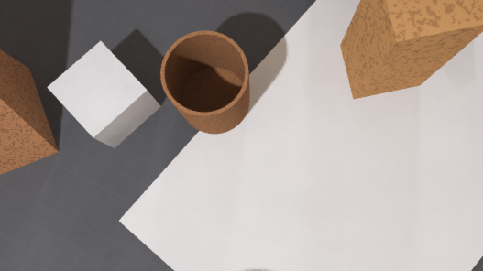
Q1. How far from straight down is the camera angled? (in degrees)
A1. 10 deg

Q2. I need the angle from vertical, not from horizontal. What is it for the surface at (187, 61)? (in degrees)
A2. 1 deg

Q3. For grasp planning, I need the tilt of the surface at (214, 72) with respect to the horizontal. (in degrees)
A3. 1 deg

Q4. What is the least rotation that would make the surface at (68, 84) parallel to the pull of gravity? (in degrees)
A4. 90 deg

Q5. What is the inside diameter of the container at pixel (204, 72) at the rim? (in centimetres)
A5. 5 cm

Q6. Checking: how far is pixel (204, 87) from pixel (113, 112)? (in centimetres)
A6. 8 cm

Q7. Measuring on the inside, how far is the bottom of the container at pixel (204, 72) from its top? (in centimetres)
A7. 7 cm

